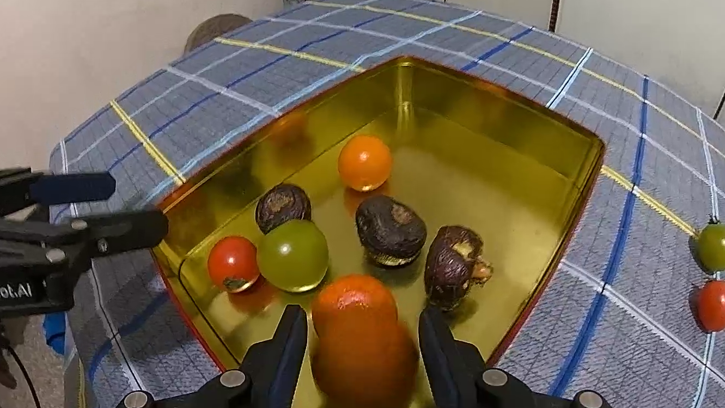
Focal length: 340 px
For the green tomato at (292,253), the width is four centimetres.
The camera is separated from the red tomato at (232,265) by sixteen centimetres.
